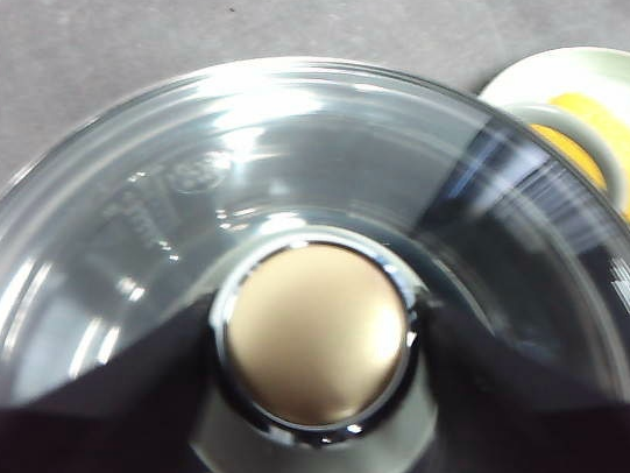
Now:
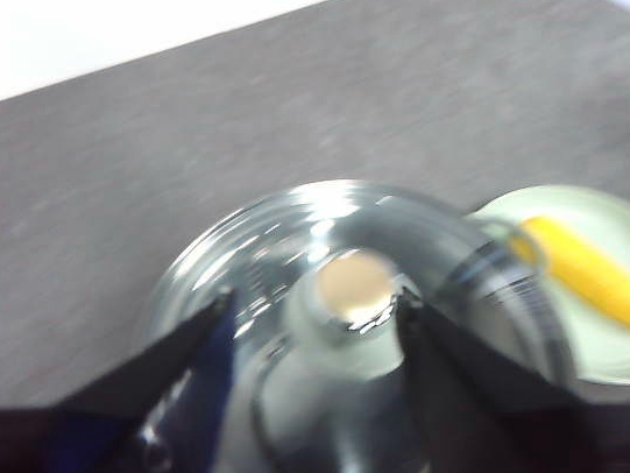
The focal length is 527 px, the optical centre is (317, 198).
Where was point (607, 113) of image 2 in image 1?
out of view
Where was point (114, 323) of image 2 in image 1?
out of view
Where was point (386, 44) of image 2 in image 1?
out of view
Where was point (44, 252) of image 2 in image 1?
out of view
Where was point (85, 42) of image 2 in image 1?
out of view
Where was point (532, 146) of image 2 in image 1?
out of view
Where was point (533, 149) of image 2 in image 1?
out of view
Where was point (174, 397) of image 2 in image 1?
on the gripper
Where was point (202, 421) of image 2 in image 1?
on the gripper
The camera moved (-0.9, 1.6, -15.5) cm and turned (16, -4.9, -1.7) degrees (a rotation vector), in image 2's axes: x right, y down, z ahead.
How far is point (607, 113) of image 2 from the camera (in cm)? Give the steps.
Match in image 1: out of view, so can't triangulate
Estimated depth ≈ 64.3 cm
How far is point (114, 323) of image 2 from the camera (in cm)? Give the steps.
Match in image 1: out of view, so can't triangulate
Estimated depth ≈ 45.9 cm
